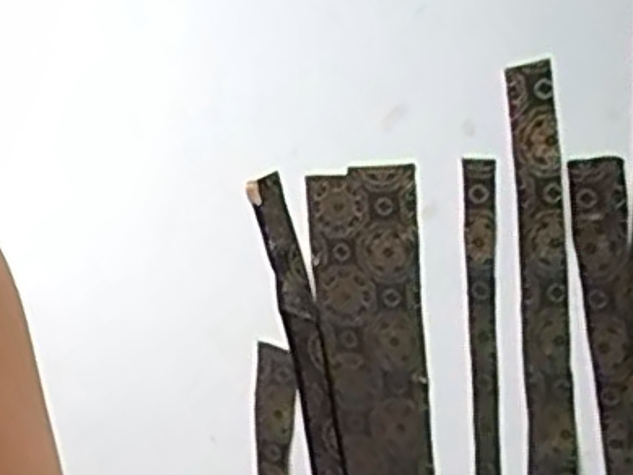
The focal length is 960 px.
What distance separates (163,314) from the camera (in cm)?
110.2

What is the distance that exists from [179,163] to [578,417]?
48.9cm

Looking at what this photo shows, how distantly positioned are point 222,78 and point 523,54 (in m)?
0.314

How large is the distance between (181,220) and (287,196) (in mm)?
141

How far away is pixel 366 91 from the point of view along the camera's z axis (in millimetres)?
942

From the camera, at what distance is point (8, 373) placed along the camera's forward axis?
0.317 metres

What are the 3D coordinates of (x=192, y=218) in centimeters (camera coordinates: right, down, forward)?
(-13.8, -2.1, 106.2)

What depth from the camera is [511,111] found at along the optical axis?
0.911 metres

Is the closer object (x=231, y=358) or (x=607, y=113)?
(x=607, y=113)

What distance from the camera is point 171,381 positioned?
1.112 m

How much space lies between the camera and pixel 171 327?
43.38 inches

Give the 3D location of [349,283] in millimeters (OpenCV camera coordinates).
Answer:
(33, 48, 1001)

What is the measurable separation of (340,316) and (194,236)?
190 millimetres

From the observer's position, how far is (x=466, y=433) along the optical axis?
3.216 feet

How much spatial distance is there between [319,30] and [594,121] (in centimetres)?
27.5

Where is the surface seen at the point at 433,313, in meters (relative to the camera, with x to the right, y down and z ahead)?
(0.116, 0.075, 0.966)

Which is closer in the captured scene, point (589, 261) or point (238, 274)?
point (589, 261)

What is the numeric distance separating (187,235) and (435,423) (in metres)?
0.336

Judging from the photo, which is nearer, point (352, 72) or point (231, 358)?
point (352, 72)

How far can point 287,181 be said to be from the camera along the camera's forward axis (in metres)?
1.000

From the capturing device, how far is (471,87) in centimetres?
90.6
